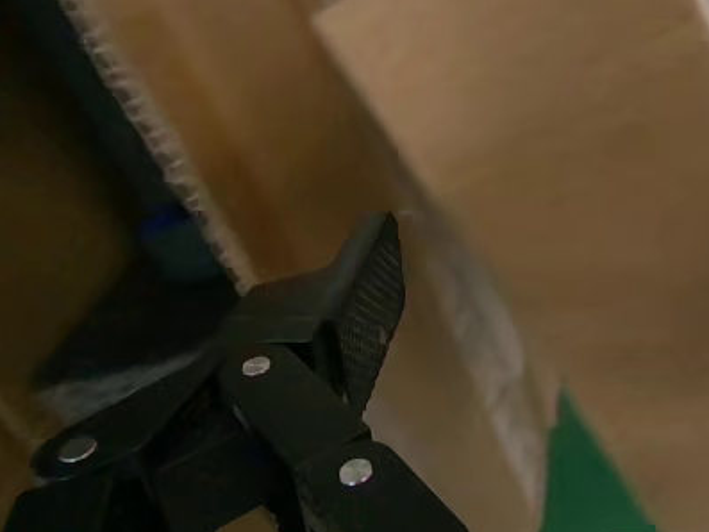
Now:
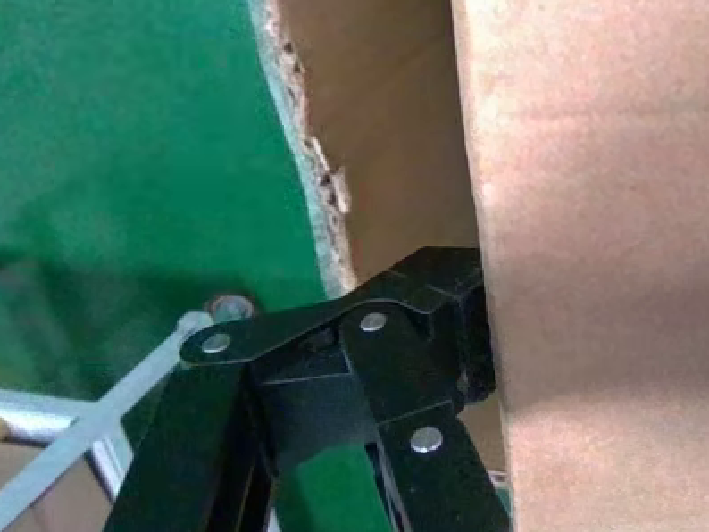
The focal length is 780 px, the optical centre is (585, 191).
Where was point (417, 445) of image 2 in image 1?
on the gripper
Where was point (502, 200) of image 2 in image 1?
moved
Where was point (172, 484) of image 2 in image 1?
on the gripper
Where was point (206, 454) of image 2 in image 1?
on the gripper
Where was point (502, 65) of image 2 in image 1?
moved
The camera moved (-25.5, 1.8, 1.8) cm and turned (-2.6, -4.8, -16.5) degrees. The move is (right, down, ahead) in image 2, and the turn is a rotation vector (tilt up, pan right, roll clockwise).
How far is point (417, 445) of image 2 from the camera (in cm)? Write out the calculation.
In image 1: it moves with the camera, so can't triangulate
Depth ≈ 9.2 cm
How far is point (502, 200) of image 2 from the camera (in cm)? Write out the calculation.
In image 1: it moved, so can't triangulate
Depth ≈ 12.0 cm
